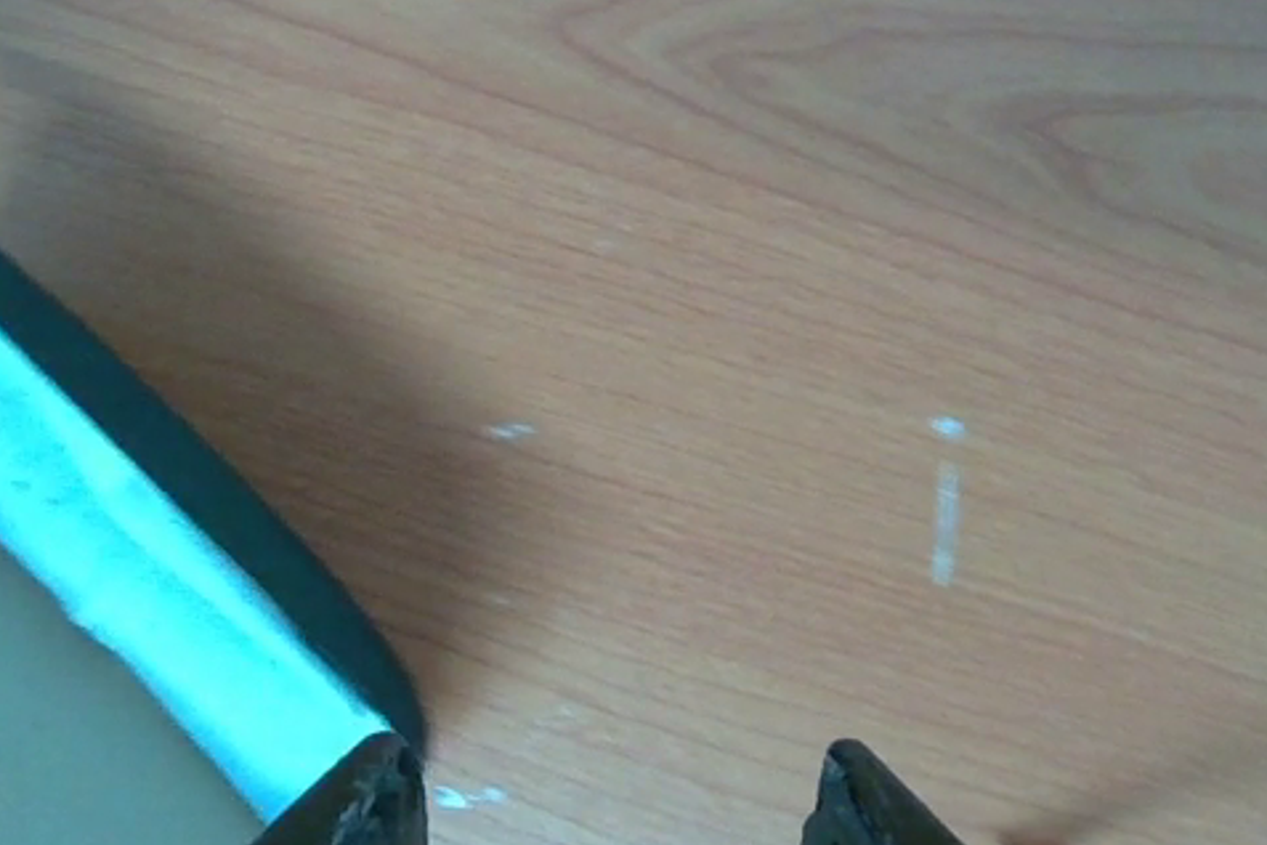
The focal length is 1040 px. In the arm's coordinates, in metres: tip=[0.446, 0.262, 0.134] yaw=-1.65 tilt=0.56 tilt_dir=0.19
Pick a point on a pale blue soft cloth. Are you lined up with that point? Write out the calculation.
Pale blue soft cloth: pixel (51, 487)
Spot straight below the gripper: (719, 612)
Gap right in the image ≈ -0.137 m
Gap up in the image ≈ 0.027 m
Image right, in the arm's axes = (cos(yaw), sin(yaw)) = (cos(-1.65), sin(-1.65)) = (-0.079, -0.997)
Image up, in the arm's axes = (-sin(yaw), cos(yaw)) = (0.997, -0.079)
Move = gap right × image right + gap up × image up = -0.137 × (-0.079, -0.997) + 0.027 × (0.997, -0.079) = (0.038, 0.134) m
Target = tip + move = (0.446, 0.262) + (0.038, 0.134) = (0.484, 0.396) m
Length of the move = √(0.038² + 0.134²) = 0.139 m
Lined up (within 0.02 m)? 0.139 ≥ 0.02, so no
